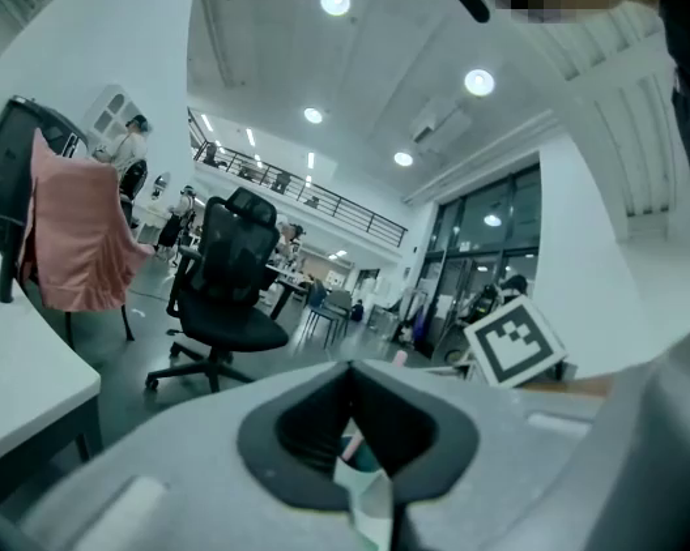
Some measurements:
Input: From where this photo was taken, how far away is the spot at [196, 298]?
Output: Somewhere near 0.86 m.
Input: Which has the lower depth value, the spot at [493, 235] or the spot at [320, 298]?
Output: The spot at [320, 298] is closest.
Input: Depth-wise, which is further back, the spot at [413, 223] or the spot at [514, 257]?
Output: I think the spot at [413, 223].
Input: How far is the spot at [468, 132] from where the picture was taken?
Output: 3.66 m, roughly.
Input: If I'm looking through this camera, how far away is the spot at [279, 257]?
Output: I'd say 2.45 m.
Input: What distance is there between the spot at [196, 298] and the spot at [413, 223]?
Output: My estimate is 6.47 m.
